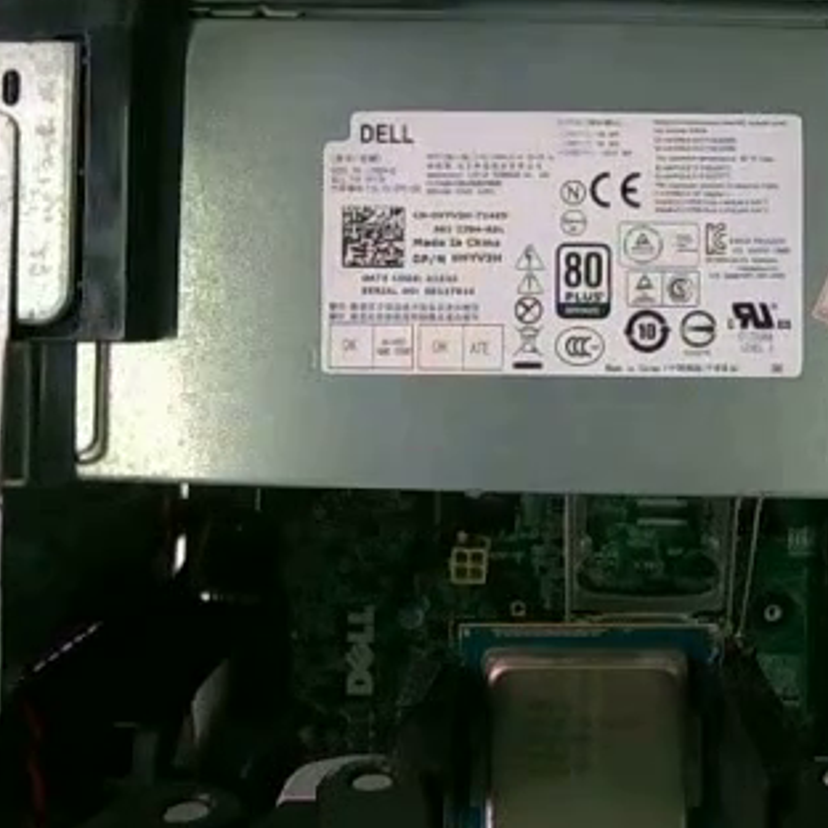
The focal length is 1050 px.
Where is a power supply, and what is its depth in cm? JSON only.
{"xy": [479, 279], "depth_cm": 17.1}
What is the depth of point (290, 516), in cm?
31.2
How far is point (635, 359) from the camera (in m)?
0.171
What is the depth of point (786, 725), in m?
0.129
